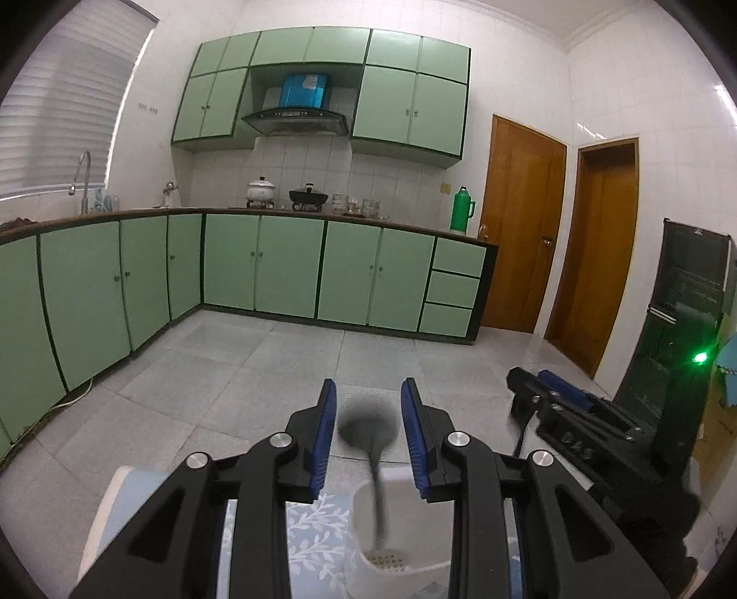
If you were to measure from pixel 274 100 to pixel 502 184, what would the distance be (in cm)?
221.5

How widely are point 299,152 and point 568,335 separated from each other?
3025mm

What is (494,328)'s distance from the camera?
102.07 inches

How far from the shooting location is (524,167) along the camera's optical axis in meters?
2.10

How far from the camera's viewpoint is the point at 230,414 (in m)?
1.01

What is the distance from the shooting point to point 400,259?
185.5 cm

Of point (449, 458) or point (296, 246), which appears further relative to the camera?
point (296, 246)

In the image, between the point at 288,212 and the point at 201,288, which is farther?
the point at 201,288

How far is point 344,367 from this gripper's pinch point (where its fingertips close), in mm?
1443

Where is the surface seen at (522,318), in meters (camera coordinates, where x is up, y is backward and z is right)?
(-0.052, -2.586, 1.576)

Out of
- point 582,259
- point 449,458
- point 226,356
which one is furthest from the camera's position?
point 582,259

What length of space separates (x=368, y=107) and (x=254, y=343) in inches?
69.46

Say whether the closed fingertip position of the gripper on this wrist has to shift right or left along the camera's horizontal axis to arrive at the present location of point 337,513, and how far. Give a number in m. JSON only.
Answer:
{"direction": "left", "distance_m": 0.032}

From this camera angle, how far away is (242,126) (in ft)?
5.69

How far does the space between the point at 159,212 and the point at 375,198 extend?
1.66m

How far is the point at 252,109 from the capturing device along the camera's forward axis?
1771 mm

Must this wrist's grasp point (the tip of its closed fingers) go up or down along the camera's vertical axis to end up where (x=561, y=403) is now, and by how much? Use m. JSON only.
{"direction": "down", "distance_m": 0.022}

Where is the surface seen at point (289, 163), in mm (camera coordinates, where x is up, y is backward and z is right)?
(1281, -2118, -678)

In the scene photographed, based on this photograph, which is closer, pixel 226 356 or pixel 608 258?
pixel 226 356

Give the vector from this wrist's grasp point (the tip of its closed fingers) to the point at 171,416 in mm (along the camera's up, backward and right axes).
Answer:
(-386, -759, -802)

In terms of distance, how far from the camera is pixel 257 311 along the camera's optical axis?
78.56 inches

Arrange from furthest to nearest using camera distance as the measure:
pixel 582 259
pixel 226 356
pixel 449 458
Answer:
pixel 582 259
pixel 226 356
pixel 449 458

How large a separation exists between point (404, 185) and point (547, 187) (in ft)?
4.78

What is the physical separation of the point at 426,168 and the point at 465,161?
37.1 centimetres

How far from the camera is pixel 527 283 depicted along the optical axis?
97.24 inches

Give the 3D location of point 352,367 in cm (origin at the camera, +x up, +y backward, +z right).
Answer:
(-30.1, -155.6, -8.8)

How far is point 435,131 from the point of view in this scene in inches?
64.80
